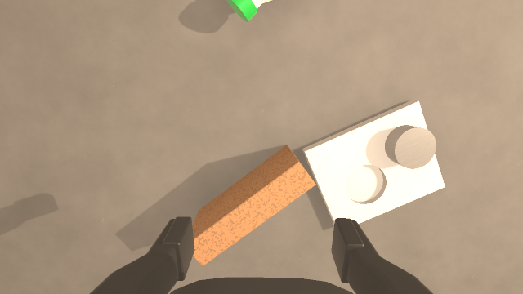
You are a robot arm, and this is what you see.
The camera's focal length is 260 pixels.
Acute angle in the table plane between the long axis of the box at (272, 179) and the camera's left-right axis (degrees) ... 37°
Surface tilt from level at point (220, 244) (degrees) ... 0°
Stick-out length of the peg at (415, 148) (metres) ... 0.022 m
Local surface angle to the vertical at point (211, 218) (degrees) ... 0°
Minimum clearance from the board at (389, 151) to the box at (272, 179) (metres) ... 0.008 m
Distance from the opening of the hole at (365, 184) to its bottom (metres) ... 0.008 m
